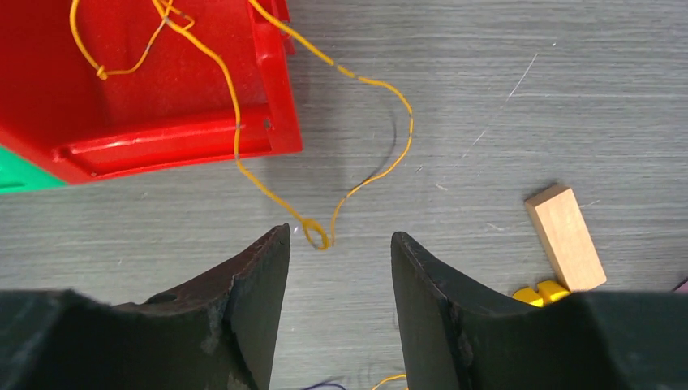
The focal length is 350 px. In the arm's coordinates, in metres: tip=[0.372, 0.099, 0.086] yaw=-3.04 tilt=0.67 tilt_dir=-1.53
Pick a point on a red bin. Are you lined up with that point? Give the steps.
Red bin: at (99, 111)
Going straight down, the gripper lands at: (335, 199)
Gap right in the picture ≈ -0.129 m
Gap up in the picture ≈ 0.052 m
Picture right, in the arm's axes = (cos(yaw), sin(yaw)) = (cos(-3.04), sin(-3.04)) = (-0.995, -0.101)
Picture up, in the arm's axes = (-sin(yaw), cos(yaw)) = (0.101, -0.995)
Move = gap right · picture right + gap up · picture up = -0.129 · (-0.995, -0.101) + 0.052 · (0.101, -0.995) = (0.134, -0.039) m
New position = tip + move = (0.372, 0.099) + (0.134, -0.039) = (0.506, 0.060) m
Distance to move = √(0.134² + (-0.039)²) = 0.140 m
Lined up (within 0.02 m)? 0.140 ≥ 0.02, so no
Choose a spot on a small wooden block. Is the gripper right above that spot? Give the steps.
Small wooden block: at (552, 207)
Going straight down, the gripper lands at: (335, 199)
Gap right in the picture ≈ 0.135 m
Gap up in the picture ≈ -0.004 m
Picture right, in the arm's axes = (cos(yaw), sin(yaw)) = (cos(-3.04), sin(-3.04)) = (-0.995, -0.101)
Picture up, in the arm's axes = (-sin(yaw), cos(yaw)) = (0.101, -0.995)
Move = gap right · picture right + gap up · picture up = 0.135 · (-0.995, -0.101) + (-0.004) · (0.101, -0.995) = (-0.135, -0.010) m
New position = tip + move = (0.372, 0.099) + (-0.135, -0.010) = (0.237, 0.089) m
Distance to move = √((-0.135)² + (-0.010)²) = 0.135 m
Lined up (within 0.02 m)? 0.135 ≥ 0.02, so no
